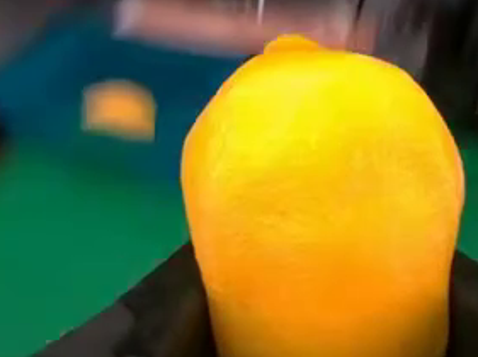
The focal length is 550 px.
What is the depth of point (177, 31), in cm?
65.0
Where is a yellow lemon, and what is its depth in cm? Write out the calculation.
Position in the image: (324, 233)
Opposite edges: (196, 261), (460, 220)
Apparent span = sqrt((460 - 196)**2 + (261 - 220)**2) = 267 px
Real span ~ 3.9 cm
Depth = focal length * real span / apparent span = 550 * 3.9 / 267 = 8.0 cm
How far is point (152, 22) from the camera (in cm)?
66.8
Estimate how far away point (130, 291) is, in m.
0.08
